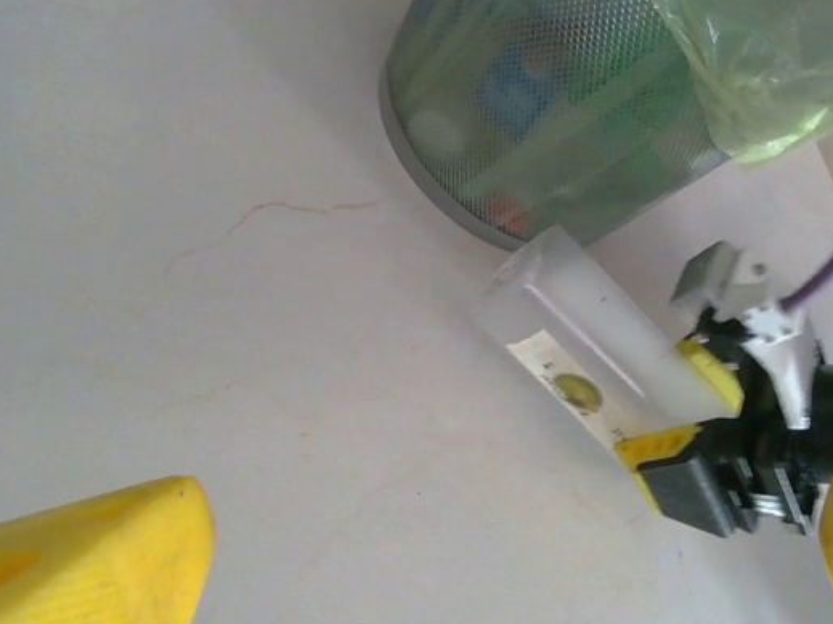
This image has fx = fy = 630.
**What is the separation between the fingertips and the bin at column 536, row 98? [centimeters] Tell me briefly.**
It's 27.0 cm.

